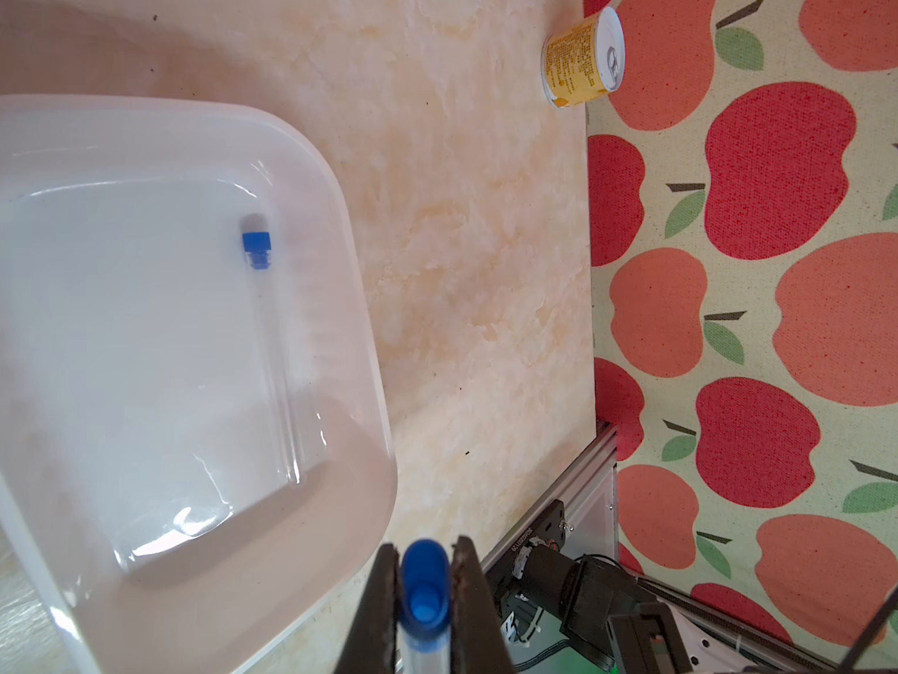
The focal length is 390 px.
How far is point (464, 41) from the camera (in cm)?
35.7
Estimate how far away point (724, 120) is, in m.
0.487
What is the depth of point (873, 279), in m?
0.430
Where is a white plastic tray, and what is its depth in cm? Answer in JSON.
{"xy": [363, 335], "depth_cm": 22.6}
